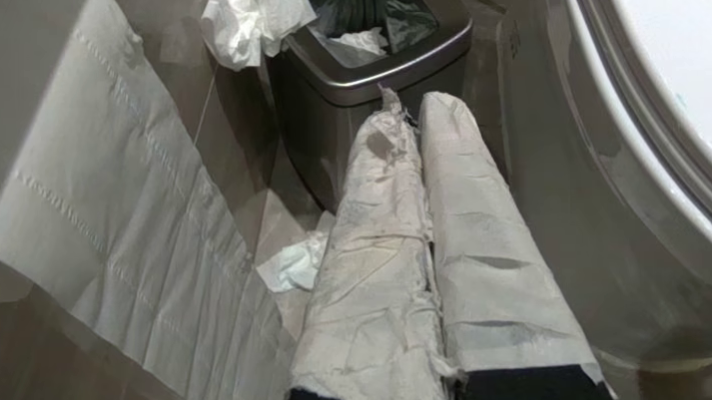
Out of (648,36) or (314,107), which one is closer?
(648,36)

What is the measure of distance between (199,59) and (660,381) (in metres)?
0.57

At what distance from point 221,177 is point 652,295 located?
41.3cm

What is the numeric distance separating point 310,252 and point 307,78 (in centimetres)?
27.2

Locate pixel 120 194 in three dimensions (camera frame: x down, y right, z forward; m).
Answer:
(-0.002, -0.084, 0.229)

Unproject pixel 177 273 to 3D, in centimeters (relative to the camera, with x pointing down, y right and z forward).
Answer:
(3.2, -7.8, 28.3)

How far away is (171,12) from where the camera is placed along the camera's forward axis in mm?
493

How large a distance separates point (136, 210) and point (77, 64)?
6.5cm

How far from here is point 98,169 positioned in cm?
21.2

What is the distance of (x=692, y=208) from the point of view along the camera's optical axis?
0.37 meters

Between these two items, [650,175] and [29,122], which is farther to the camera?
[650,175]

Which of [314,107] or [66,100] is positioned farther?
[314,107]

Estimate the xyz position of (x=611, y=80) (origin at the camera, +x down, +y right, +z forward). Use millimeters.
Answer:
(-79, 168, 420)

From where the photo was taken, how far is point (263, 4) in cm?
61.0

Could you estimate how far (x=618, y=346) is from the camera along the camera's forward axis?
63.1cm

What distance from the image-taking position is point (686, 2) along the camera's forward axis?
1.323 ft

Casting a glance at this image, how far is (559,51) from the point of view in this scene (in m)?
0.48

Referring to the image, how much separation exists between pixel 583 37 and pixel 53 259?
37.8 centimetres

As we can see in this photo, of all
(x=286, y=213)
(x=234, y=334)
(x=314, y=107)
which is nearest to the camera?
(x=234, y=334)

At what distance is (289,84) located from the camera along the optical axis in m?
0.65

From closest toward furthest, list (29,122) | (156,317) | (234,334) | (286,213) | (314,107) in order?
(29,122)
(156,317)
(234,334)
(314,107)
(286,213)

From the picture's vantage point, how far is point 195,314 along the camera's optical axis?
30.6 cm

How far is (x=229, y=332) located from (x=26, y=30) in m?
0.21
